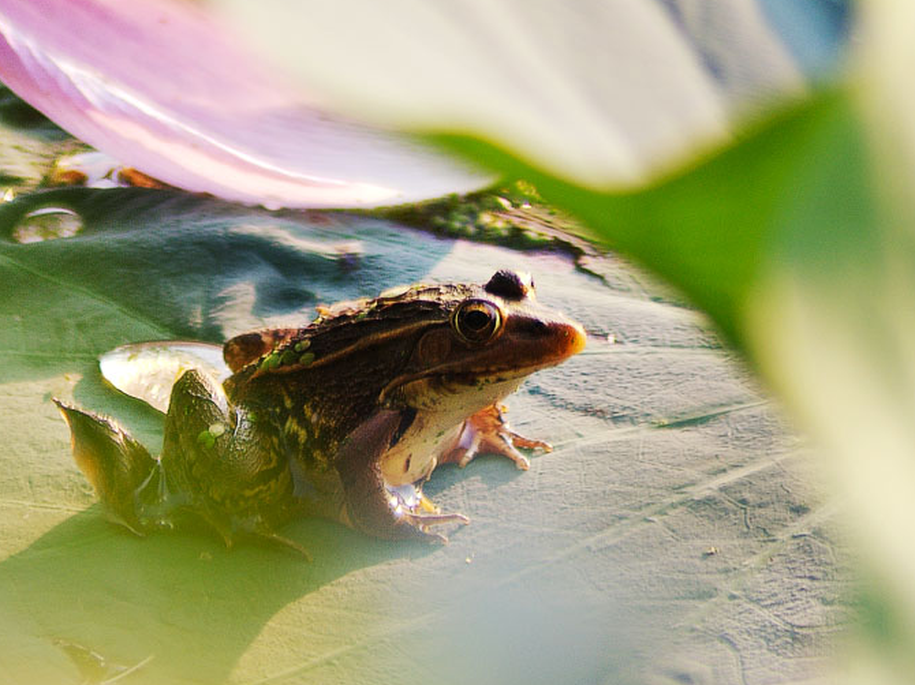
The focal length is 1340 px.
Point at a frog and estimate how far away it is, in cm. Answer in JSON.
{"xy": [336, 416], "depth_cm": 16.9}
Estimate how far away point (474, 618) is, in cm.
14.1
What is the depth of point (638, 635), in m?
0.14
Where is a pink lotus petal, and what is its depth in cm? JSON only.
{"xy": [142, 66], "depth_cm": 13.5}
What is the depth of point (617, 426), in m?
0.17
